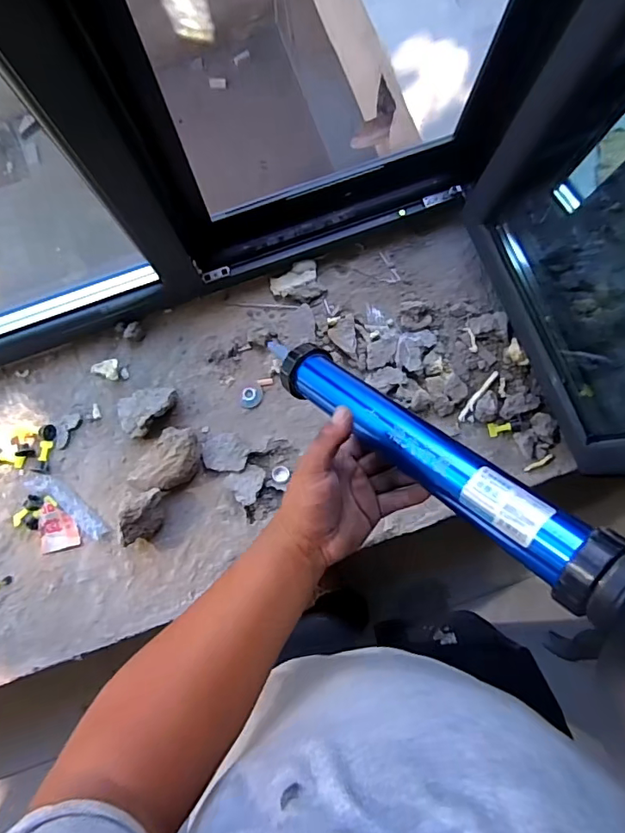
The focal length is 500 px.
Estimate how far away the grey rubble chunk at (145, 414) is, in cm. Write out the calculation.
Opposite edges: (126, 434), (173, 388)
Physical span: about 12.5 cm
Span in the image = sqrt((173 - 126)^2 + (434 - 388)^2) = 66 px
Distance from the camera = focal length * physical span / span in the image = 500 * 12.5 / 66 = 94.7 cm
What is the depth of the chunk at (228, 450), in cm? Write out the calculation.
Opposite edges: (201, 452), (250, 452)
Physical span: about 9.2 cm
Span in the image = 250 - 201 = 49 px
Distance from the camera = focal length * physical span / span in the image = 500 * 9.2 / 49 = 93.9 cm
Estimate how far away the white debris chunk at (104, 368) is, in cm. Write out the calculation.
Opposite edges: (90, 370), (119, 370)
Physical span: about 5.6 cm
Span in the image = 119 - 90 = 29 px
Distance from the camera = focal length * physical span / span in the image = 500 * 5.6 / 29 = 96.6 cm
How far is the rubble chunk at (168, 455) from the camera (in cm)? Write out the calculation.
Opposite edges: (191, 429), (139, 491)
Physical span: about 15.1 cm
Span in the image = sqrt((191 - 139)^2 + (491 - 429)^2) = 81 px
Distance from the camera = focal length * physical span / span in the image = 500 * 15.1 / 81 = 93.2 cm
